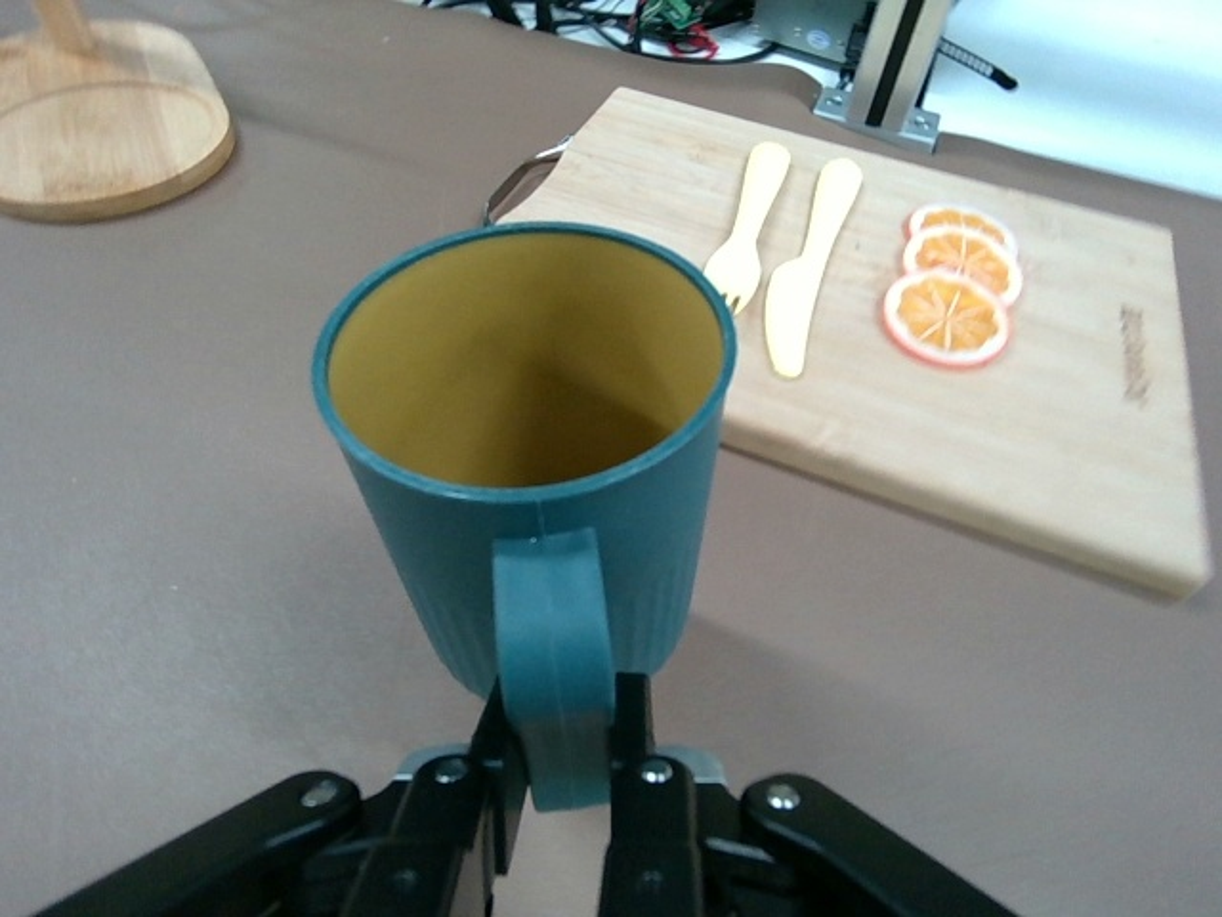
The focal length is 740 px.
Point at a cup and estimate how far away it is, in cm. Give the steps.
Position in the image: (524, 377)
Edge pixels: (464, 234), (666, 660)
Span in pixels = √((666 − 464)² + (660 − 234)²) = 471 px
Actual span ≈ 11.2 cm
Distance = focal length × actual span / span in pixels = 740 × 11.2 / 471 = 17.6 cm
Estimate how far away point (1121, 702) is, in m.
0.253
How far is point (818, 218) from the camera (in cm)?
38.3
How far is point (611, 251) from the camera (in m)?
0.168
